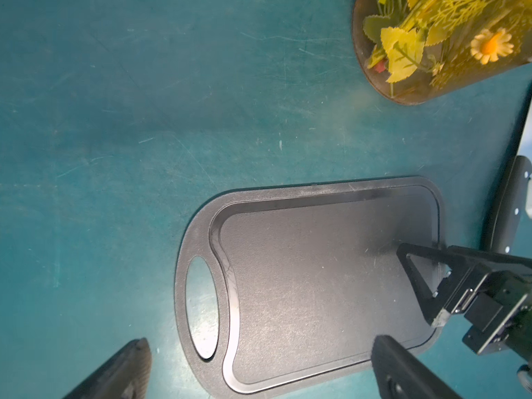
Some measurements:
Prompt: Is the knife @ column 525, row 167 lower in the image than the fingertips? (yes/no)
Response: no

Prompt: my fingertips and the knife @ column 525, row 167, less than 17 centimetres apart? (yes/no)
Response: no

